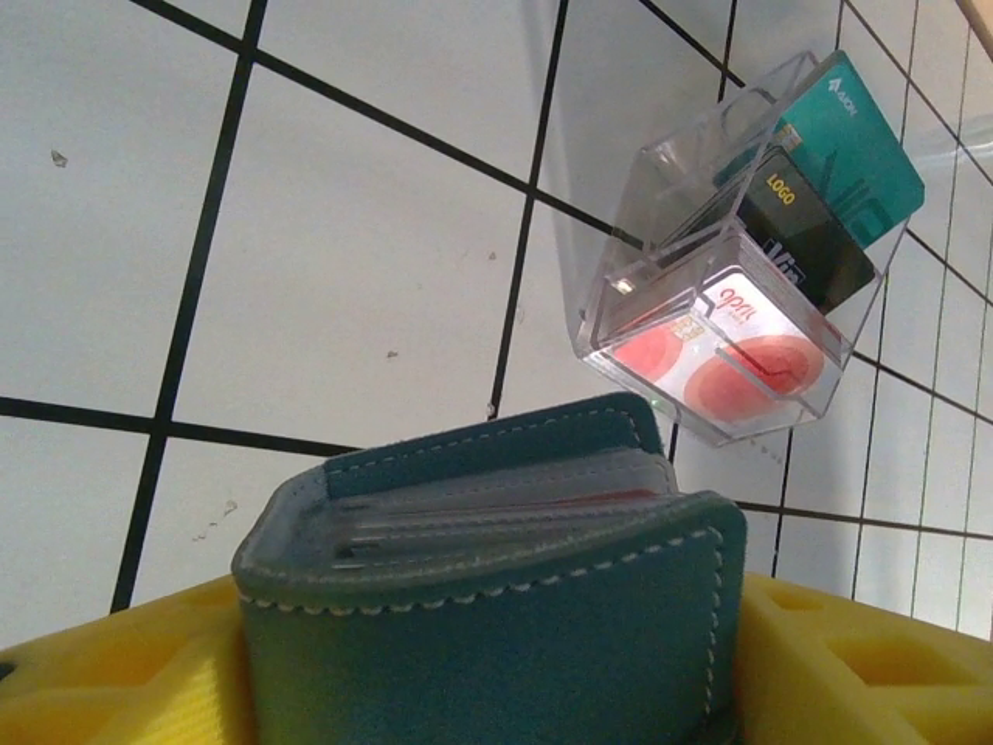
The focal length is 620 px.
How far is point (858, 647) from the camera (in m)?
0.070
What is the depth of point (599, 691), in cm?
6.5
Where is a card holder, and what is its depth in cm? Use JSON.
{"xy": [584, 632], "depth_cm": 6.3}
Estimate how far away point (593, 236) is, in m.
0.237
